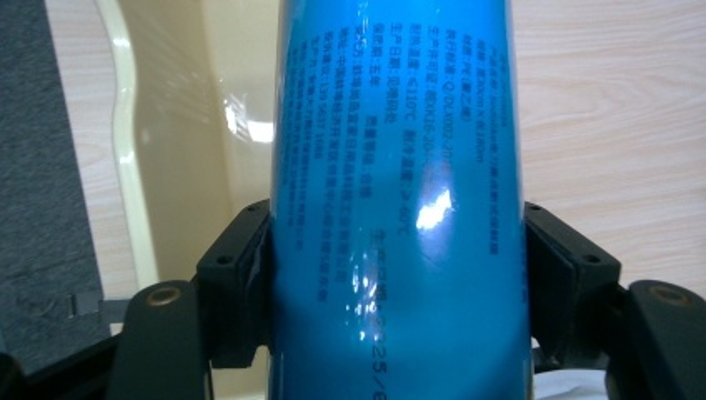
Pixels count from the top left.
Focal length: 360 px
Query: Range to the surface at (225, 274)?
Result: It's about 67mm away.
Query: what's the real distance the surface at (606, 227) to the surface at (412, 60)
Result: About 397mm, straight-line.
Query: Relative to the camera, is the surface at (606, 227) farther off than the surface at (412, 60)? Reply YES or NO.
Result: YES
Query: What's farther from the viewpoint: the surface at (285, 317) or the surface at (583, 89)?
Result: It's the surface at (583, 89).
